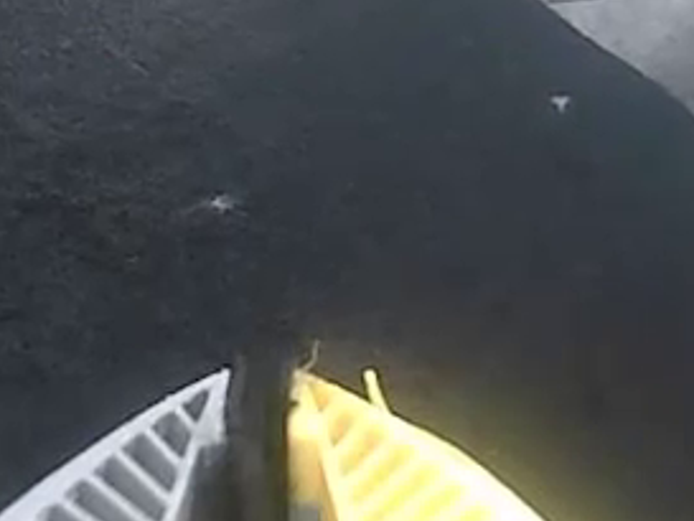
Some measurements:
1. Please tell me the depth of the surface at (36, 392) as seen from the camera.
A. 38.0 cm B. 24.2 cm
B
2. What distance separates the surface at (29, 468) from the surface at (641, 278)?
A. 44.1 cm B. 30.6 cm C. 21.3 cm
C
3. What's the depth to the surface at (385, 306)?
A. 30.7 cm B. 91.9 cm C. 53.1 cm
A
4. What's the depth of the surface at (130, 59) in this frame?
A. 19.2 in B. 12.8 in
B
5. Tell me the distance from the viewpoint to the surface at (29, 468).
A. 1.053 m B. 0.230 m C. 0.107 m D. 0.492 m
B
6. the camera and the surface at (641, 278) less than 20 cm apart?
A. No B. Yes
A
